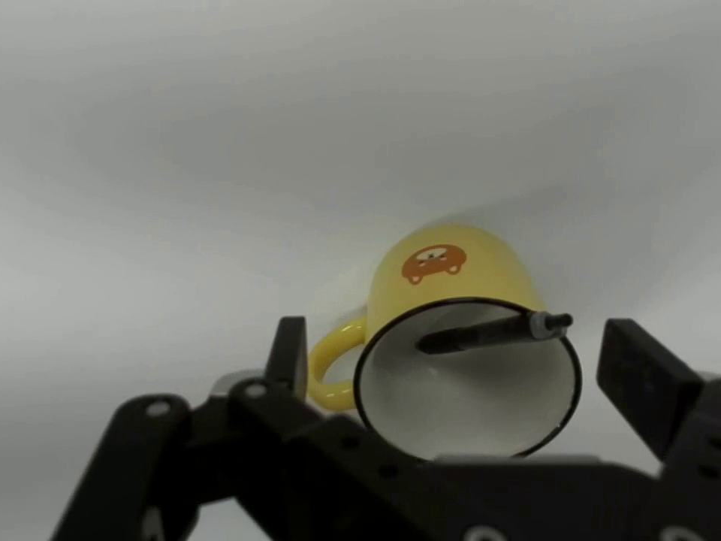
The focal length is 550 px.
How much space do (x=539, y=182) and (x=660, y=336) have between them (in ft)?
0.413

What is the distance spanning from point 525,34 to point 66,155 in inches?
9.02

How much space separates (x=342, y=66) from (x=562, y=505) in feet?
0.707

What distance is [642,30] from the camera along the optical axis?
0.242 metres

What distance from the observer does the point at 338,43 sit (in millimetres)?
248

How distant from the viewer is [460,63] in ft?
0.824

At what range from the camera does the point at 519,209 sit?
285mm

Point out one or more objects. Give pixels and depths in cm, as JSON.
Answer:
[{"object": "greyish collar", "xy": [538, 326], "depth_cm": 20.0}]

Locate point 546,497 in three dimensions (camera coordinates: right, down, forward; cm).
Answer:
(3.0, 3.6, 8.8)

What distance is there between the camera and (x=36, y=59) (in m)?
0.256

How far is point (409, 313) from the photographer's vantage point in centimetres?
22.6

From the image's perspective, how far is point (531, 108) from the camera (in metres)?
0.260

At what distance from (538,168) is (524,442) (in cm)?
13.2

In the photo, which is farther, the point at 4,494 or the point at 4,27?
the point at 4,494

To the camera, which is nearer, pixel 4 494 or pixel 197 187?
pixel 197 187

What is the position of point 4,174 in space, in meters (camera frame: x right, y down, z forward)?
(-0.185, -0.050, 0.284)

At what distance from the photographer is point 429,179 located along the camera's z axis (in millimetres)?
279

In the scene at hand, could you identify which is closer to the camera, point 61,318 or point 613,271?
point 613,271
